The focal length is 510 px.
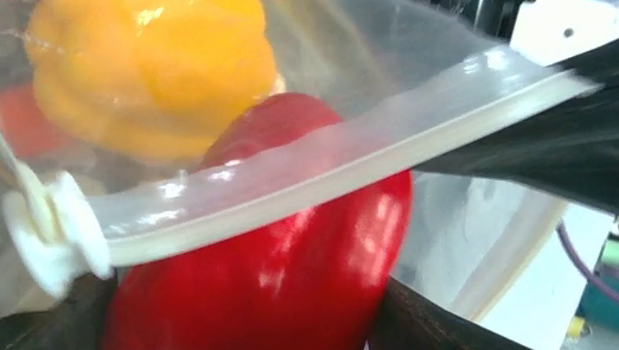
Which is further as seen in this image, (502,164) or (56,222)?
(502,164)

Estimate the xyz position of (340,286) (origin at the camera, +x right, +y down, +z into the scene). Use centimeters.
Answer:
(0.7, 2.4, 11.2)

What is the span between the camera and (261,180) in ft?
0.342

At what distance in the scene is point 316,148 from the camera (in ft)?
0.364

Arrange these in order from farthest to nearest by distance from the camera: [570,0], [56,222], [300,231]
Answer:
[570,0] > [300,231] > [56,222]

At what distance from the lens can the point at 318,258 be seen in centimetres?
11.1

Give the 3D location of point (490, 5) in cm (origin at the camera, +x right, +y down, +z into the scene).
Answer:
(12.6, -11.9, 38.9)

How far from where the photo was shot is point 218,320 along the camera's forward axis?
0.107 metres

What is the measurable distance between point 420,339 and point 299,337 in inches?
1.01

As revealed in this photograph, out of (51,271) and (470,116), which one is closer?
(51,271)

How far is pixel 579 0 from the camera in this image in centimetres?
38.6

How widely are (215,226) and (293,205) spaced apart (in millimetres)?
16

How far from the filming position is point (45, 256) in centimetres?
9.1

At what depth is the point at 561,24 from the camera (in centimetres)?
38.9

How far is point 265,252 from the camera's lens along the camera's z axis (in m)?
0.108

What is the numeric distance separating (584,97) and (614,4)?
2.127 feet

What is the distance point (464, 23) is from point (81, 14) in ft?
0.957

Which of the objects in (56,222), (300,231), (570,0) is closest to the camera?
(56,222)

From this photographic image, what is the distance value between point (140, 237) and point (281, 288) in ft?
0.106

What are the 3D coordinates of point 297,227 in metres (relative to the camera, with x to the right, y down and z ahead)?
(-0.003, 0.011, 0.111)

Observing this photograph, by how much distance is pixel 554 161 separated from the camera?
0.134 meters

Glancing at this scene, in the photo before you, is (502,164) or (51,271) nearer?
(51,271)

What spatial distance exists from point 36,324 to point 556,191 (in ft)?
0.427
